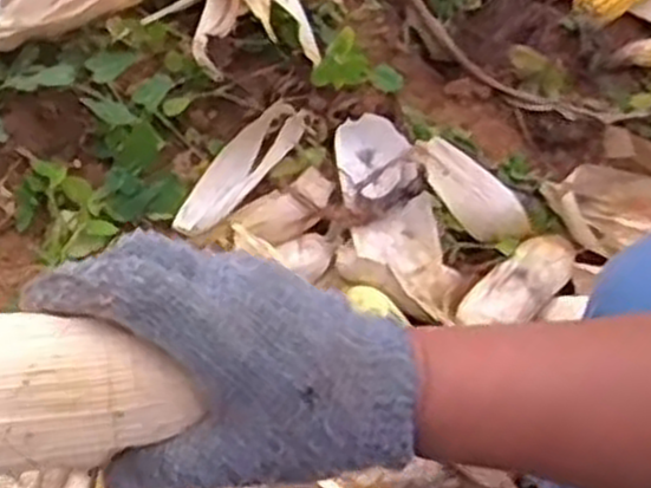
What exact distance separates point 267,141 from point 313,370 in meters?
0.656

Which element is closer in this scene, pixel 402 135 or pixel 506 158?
pixel 402 135

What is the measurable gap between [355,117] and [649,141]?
1.090 ft

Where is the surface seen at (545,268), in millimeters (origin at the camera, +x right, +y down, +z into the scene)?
(216, 26, 997)

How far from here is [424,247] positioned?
950mm

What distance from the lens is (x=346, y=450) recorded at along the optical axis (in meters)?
0.383

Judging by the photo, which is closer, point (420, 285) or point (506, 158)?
point (420, 285)

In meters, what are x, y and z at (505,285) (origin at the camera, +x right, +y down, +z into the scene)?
(0.168, 0.041, 0.947)

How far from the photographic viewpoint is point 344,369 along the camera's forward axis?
382 millimetres

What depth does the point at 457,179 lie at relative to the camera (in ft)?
3.331

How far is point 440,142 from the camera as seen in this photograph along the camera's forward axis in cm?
102.8

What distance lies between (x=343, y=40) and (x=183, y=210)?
0.754 ft

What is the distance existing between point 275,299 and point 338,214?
22.06 inches

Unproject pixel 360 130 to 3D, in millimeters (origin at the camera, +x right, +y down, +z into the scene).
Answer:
(31, -117, 989)

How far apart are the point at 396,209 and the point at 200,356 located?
0.610 metres

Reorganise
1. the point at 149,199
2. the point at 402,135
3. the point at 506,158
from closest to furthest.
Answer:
the point at 149,199
the point at 402,135
the point at 506,158

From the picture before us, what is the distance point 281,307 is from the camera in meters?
0.380

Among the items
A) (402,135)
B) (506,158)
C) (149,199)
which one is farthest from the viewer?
(506,158)

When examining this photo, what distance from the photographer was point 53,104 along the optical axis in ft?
3.155

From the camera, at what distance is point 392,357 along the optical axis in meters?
0.393

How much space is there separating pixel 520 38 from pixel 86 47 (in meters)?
0.506

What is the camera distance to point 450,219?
3.317 ft
